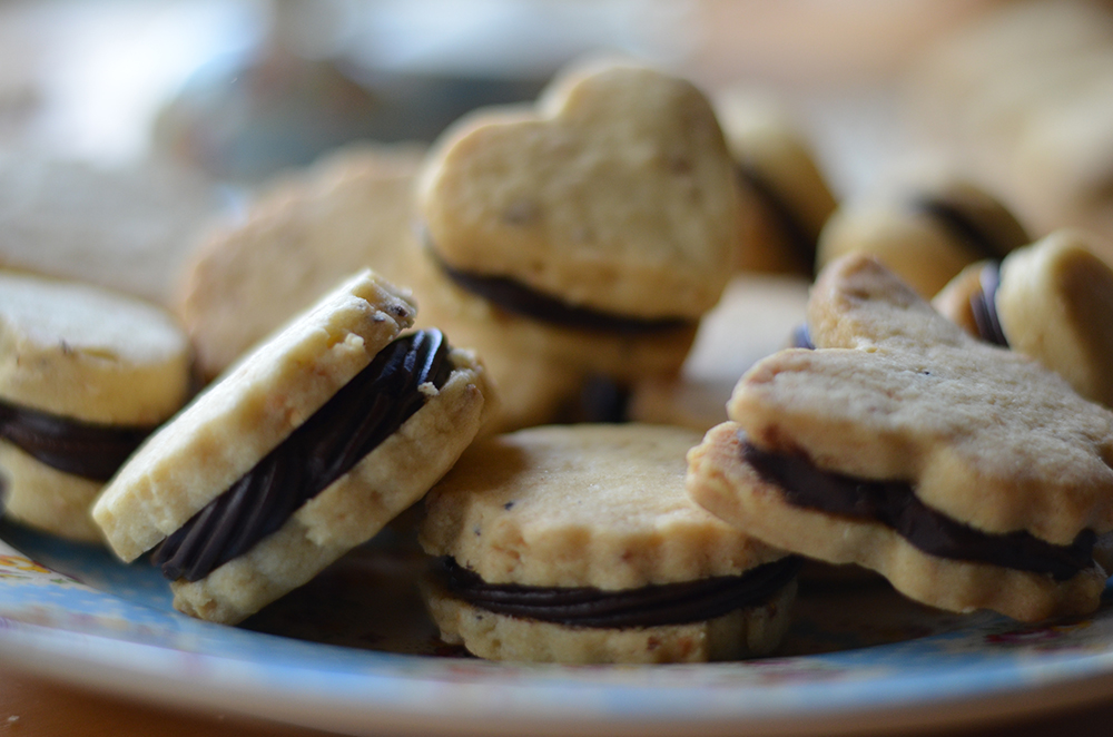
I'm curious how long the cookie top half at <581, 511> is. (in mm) 43 mm.
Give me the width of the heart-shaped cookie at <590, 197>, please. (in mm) 48 mm.
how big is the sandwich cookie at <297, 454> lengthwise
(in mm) 46 mm.
